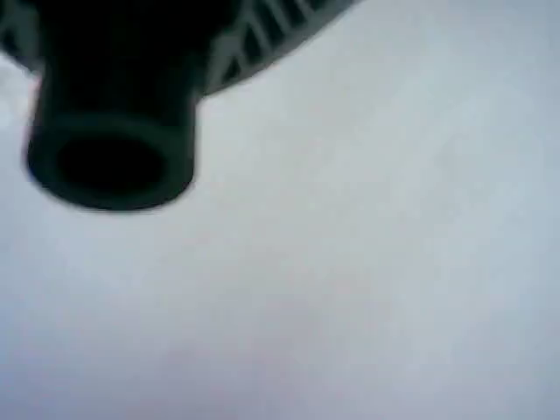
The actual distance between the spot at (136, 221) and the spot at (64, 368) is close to 4.2 in.
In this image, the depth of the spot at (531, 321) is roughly 10.9 in.
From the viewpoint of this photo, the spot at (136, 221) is 10.3 in away.
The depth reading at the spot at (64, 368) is 10.2 in.
